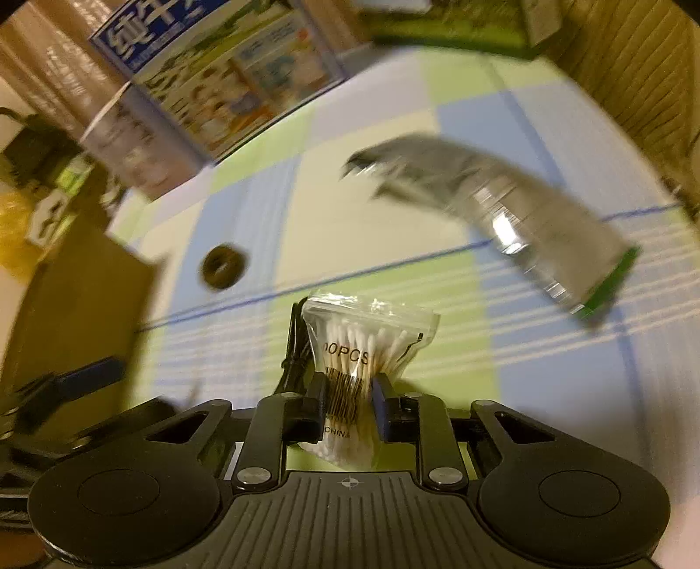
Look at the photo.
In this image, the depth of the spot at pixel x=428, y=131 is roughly 25.7cm.
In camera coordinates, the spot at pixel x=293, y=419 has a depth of 8.9cm.
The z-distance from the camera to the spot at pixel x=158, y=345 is 29.2cm.
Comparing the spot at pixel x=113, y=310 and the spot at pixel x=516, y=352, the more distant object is the spot at pixel x=113, y=310.
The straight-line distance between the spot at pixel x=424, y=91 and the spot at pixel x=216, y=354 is 32.7cm.
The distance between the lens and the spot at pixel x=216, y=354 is 24.8cm.
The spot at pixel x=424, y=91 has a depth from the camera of 28.9cm.
